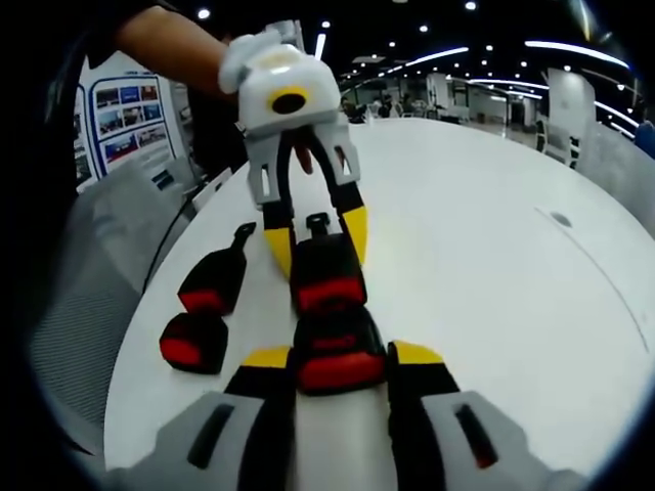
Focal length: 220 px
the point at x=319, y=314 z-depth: 5.0 in.
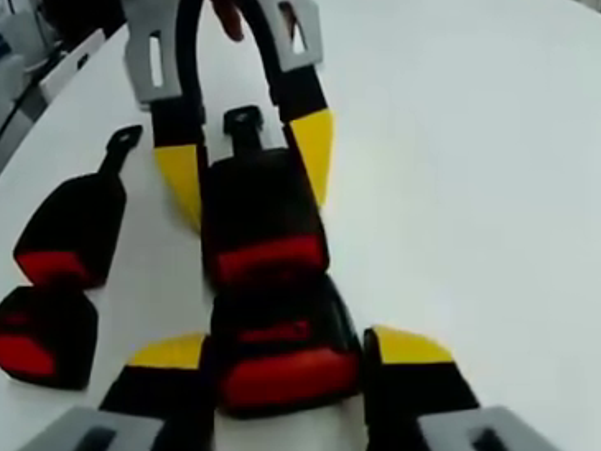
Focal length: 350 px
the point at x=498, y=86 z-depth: 10.1 in.
